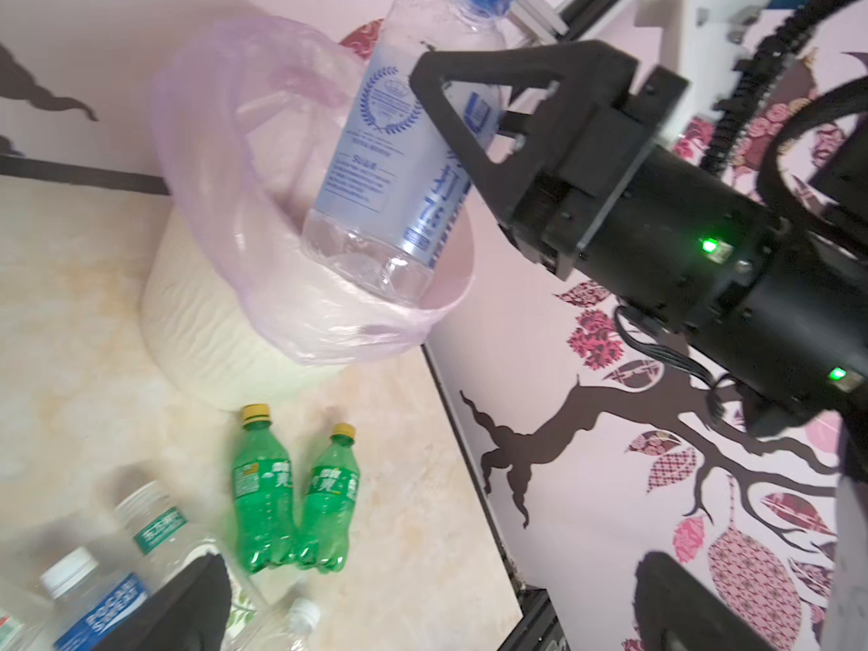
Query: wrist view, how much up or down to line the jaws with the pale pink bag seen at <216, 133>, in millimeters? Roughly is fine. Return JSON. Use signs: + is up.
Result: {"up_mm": 70}
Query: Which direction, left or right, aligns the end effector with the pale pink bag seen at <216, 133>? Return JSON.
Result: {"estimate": "left"}
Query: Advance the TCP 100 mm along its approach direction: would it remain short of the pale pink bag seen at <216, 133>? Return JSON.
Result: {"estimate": true}
